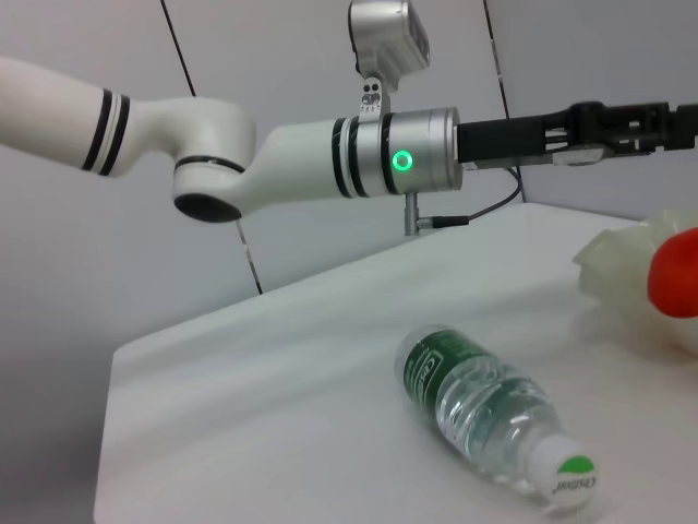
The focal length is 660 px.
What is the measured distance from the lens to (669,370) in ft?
1.46

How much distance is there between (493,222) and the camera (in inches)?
36.56

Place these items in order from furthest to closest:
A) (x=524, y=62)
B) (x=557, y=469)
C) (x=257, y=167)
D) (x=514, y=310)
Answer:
(x=524, y=62) → (x=514, y=310) → (x=257, y=167) → (x=557, y=469)

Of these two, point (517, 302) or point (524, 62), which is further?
point (524, 62)

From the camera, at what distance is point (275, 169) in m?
0.46

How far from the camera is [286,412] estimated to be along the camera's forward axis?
54.1 cm

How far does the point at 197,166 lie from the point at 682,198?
502 mm

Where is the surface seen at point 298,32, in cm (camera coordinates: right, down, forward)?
(-7.3, -29.2, 83.9)

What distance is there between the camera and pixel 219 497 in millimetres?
448

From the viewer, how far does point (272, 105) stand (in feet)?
2.80

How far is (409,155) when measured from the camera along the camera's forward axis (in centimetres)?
43.6

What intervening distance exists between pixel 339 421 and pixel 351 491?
0.09m

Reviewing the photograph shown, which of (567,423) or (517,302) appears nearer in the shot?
(567,423)

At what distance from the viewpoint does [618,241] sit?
562mm

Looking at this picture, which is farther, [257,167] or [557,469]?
[257,167]

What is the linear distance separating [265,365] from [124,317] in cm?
30.2

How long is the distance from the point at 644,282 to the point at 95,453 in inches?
28.44

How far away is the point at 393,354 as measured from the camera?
23.25 inches

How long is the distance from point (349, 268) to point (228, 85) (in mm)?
283

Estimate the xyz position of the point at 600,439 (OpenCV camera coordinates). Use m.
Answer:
(0.145, 0.105, 0.396)

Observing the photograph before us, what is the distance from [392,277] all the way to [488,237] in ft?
0.49

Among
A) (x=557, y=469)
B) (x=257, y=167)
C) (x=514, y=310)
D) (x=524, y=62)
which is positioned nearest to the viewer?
(x=557, y=469)

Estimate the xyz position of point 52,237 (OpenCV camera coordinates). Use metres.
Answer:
(-0.370, -0.032, 0.813)
